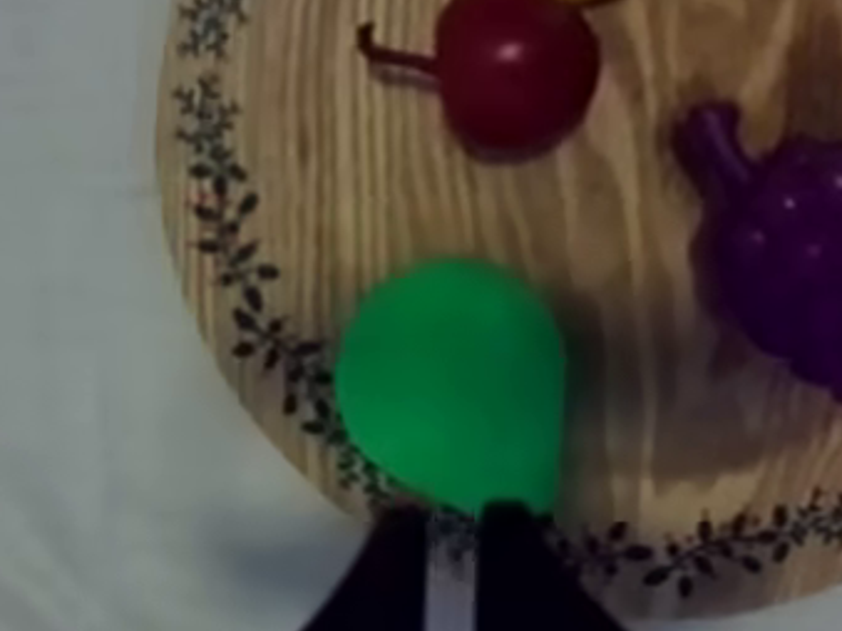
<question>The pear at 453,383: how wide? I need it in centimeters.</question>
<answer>6.6 centimeters</answer>
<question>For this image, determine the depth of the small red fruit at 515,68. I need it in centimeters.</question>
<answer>25.3 centimeters</answer>
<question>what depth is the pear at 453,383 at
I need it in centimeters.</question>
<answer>26.4 centimeters</answer>
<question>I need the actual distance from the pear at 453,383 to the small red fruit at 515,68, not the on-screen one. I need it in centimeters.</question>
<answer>8.8 centimeters</answer>
